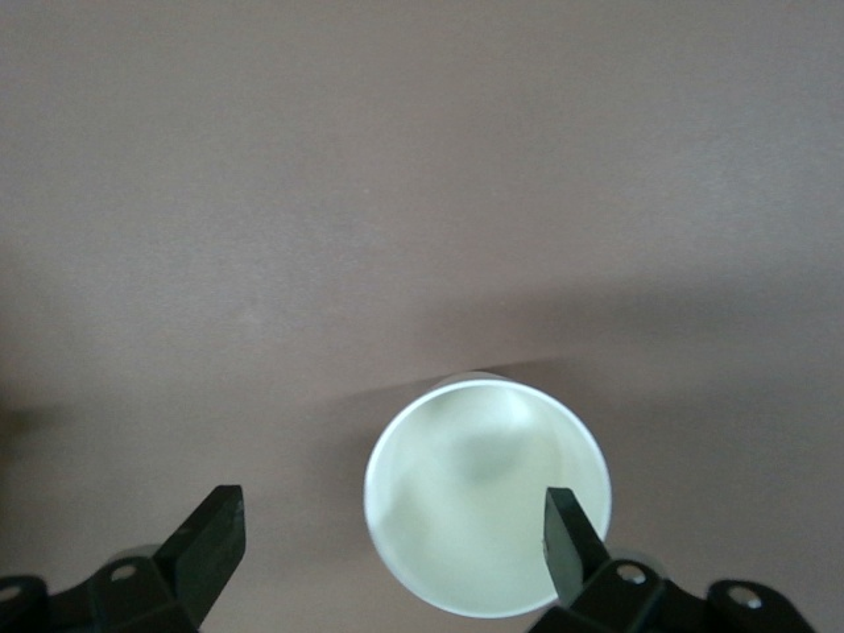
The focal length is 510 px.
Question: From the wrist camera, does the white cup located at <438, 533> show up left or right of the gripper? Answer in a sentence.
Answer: With the gripper as reference, the white cup located at <438, 533> sits to the right.

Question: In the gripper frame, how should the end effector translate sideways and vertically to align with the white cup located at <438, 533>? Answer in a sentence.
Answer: In the gripper frame, pointing the fingers straight at the white cup located at <438, 533> calls for a shift of 1.5 cm to the right and 2.2 cm down.

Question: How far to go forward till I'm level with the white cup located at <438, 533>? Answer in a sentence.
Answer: The axial distance from the jaws to the white cup located at <438, 533> is 3.1 cm.

